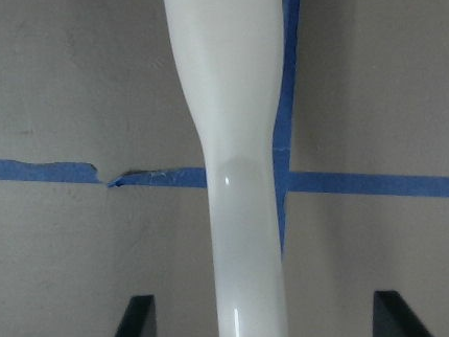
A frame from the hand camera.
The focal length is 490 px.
Q: Checking alignment with the brush handle at (225, 44): does the arm go left or right?
A: Hmm, left.
Q: Please tell me how far I should go up or down in the gripper frame to center on the brush handle at (225, 44). Measure in cm. A rough figure will do.
A: About 9 cm up.
